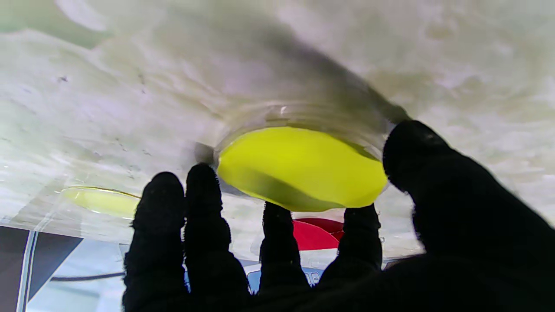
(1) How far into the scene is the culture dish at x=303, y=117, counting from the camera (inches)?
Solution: 4.0 inches
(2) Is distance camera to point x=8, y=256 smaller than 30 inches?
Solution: Yep
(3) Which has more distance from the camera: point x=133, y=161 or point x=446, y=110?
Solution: Point x=133, y=161
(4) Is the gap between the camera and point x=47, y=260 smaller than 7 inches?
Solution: Nope
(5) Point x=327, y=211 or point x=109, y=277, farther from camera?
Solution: Point x=109, y=277
